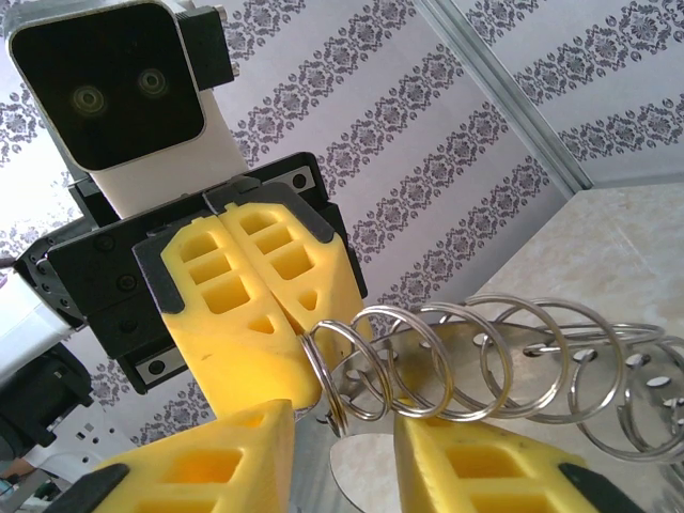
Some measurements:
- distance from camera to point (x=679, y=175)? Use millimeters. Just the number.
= 606
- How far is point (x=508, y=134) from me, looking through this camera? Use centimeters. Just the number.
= 79.7
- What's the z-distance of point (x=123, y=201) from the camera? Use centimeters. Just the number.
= 14.1
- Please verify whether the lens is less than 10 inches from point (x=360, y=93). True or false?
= False.
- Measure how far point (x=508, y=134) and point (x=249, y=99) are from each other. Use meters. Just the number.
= 0.483
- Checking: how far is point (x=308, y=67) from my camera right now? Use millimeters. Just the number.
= 731
